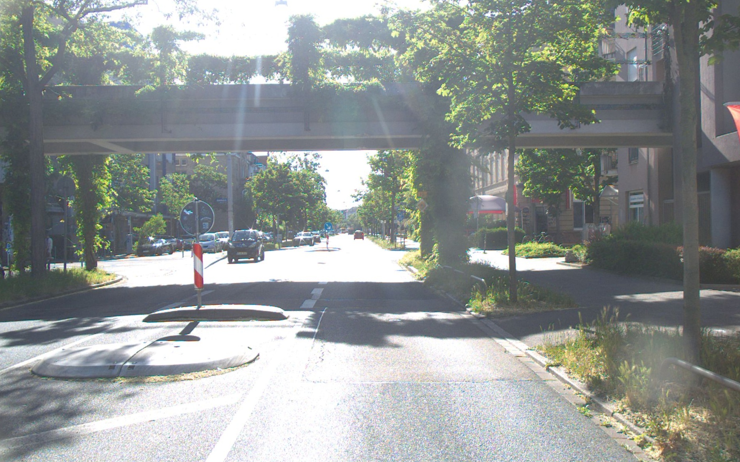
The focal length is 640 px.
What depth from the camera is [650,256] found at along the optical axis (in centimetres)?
1556

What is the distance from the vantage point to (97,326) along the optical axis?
1112 cm

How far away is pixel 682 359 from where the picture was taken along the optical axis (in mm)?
5214

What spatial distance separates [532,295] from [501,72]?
3.97m

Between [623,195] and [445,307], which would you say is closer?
[445,307]

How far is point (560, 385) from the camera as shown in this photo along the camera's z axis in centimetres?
648

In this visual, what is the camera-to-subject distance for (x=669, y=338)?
279 inches

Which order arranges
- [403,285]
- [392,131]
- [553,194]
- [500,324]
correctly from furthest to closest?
1. [553,194]
2. [392,131]
3. [403,285]
4. [500,324]

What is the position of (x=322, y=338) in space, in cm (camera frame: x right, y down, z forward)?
(-68, 145, 910)

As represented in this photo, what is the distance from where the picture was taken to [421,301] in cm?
1401

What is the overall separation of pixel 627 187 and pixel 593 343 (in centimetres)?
2568

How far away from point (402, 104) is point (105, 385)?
16.5 meters

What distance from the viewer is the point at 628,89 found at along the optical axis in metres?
21.8

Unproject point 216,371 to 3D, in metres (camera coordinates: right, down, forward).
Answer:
(-1.64, 1.44, 6.91)

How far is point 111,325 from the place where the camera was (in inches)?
433

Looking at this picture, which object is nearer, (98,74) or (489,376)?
(489,376)

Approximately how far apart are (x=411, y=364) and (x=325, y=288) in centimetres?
995

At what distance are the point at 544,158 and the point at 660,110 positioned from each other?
40.0 ft

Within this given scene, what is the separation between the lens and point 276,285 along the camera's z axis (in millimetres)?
18468

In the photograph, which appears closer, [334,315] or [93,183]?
[334,315]

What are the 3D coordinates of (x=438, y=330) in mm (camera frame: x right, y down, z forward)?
(1052, 1465, 9881)

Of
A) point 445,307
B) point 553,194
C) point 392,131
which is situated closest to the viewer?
point 445,307

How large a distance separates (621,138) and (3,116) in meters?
22.9
